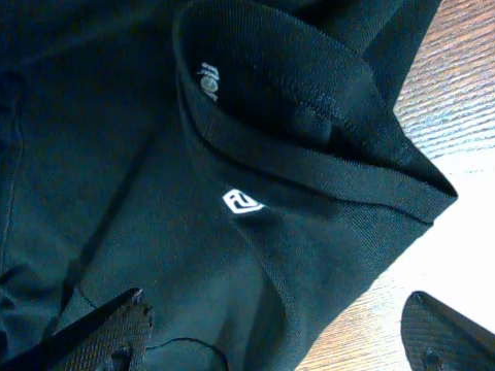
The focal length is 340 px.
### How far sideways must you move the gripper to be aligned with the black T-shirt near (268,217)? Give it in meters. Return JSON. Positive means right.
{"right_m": -0.003}

